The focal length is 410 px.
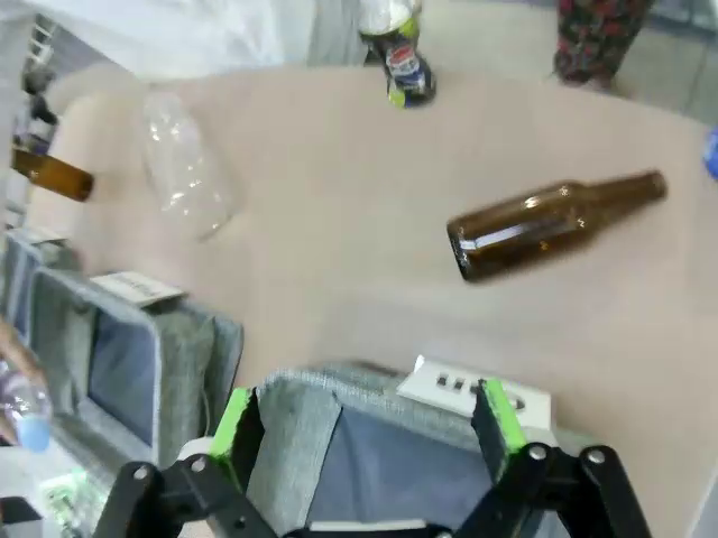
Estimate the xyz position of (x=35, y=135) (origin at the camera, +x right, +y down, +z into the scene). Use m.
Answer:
(-2.485, -1.098, 2.233)

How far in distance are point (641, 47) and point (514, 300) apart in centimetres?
145.2

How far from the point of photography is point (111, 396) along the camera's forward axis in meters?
0.462

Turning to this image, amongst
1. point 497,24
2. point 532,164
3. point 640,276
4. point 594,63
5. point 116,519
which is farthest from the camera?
point 497,24

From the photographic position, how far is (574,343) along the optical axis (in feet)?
0.967

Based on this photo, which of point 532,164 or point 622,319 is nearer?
point 622,319

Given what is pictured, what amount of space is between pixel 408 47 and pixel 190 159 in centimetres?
32.6

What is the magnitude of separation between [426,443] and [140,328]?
37.4 centimetres

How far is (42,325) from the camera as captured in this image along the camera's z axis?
0.425 m

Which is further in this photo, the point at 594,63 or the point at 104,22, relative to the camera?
the point at 594,63

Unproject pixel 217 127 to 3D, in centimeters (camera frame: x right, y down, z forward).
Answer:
(-18.7, -19.8, 48.2)

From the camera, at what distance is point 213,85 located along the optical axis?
0.505 m

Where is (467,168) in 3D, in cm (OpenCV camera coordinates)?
(9.9, -10.1, 35.5)

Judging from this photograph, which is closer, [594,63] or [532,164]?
[532,164]

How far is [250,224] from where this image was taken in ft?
1.412

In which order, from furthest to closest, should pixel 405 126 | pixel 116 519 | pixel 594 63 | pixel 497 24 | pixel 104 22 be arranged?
pixel 497 24 > pixel 594 63 > pixel 104 22 > pixel 405 126 > pixel 116 519

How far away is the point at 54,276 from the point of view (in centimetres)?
38.4

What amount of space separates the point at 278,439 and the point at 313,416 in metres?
0.039

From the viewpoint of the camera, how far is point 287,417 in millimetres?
342

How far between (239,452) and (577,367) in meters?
0.280

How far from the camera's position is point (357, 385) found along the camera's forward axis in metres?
0.280

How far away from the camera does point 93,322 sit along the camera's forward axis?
484 millimetres

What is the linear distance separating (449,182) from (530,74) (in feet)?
3.899
